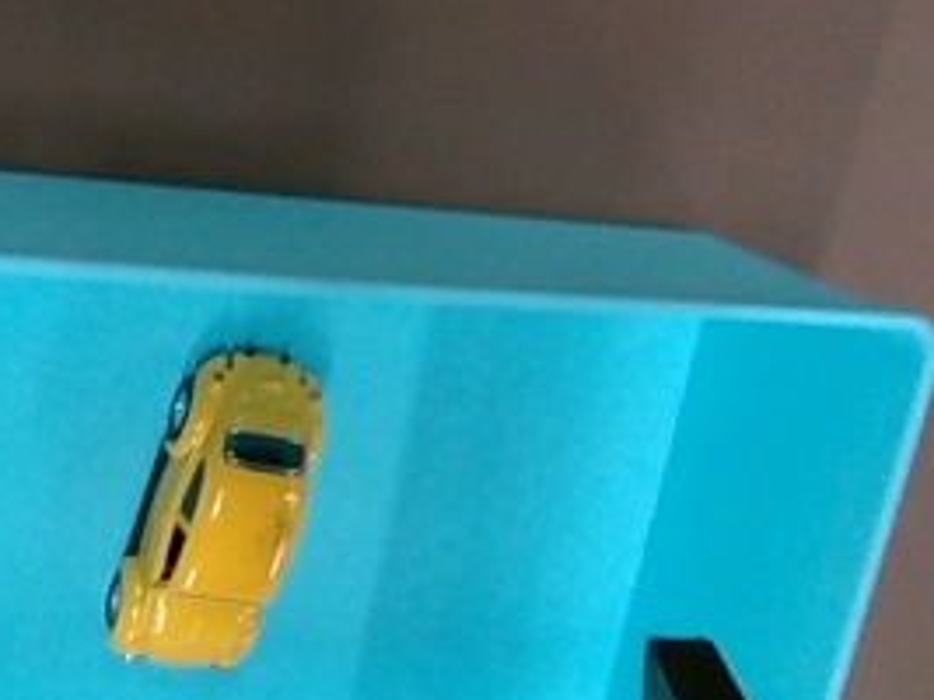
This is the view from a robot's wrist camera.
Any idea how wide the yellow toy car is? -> About 48 millimeters across.
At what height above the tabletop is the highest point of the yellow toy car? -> Its top is 40 millimeters up.
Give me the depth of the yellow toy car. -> Looks like 405 millimeters.
